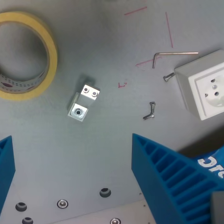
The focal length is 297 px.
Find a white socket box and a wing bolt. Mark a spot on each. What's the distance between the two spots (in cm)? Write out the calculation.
White socket box: at (205, 89), depth ≈ 36.2 cm
Wing bolt: at (150, 111), depth ≈ 42.3 cm
Gap across the image ≈ 5.4 cm
Depth gap = 42.3 - 36.2 = 6.1 cm
Distance = √(gap across the image² + depth gap²) = √(5.4² + 6.1²) = 8.1 cm
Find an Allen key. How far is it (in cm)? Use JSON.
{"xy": [171, 53], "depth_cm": 39.1}
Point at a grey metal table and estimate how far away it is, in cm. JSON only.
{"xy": [73, 59], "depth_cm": 39.2}
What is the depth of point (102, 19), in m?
0.373
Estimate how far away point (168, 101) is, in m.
0.418
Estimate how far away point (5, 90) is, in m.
0.357
